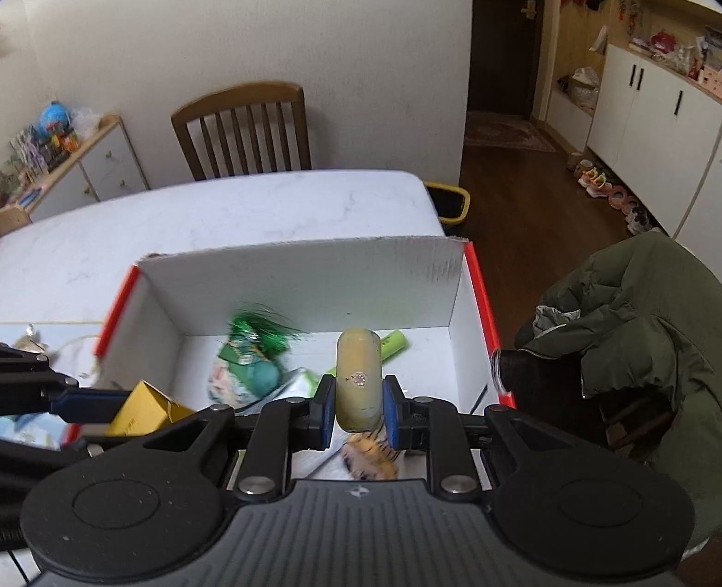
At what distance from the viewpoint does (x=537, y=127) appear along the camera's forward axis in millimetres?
2379

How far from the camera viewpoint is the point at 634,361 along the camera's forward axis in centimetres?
39.8

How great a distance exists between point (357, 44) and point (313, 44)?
139mm

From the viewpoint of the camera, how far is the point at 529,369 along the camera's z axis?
0.613 meters

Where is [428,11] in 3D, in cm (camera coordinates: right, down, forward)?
(21.2, -88.4, 79.9)

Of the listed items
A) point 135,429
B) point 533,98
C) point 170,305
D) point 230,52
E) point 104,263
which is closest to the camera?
point 135,429

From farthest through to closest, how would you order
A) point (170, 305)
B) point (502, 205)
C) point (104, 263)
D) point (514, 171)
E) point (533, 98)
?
point (533, 98) → point (514, 171) → point (502, 205) → point (104, 263) → point (170, 305)

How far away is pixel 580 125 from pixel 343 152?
74.21 inches

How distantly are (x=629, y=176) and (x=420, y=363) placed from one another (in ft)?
6.842

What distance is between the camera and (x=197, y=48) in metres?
0.836

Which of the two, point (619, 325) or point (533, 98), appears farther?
point (533, 98)

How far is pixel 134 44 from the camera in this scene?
0.763 metres

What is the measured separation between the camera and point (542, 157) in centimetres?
206.5

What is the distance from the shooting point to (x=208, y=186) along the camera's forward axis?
531mm

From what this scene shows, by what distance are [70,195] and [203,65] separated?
0.607 meters

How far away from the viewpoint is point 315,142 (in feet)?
3.822

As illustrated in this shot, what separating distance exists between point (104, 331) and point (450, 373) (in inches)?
11.39

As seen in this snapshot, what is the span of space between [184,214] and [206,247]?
11.2 centimetres

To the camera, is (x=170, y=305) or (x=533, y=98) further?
(x=533, y=98)

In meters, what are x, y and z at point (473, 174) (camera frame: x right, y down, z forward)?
(0.670, -0.711, 1.901)

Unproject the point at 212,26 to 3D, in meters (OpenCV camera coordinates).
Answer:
(-0.475, -0.864, 0.787)

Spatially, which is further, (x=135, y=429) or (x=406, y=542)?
(x=135, y=429)

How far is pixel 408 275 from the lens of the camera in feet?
0.893
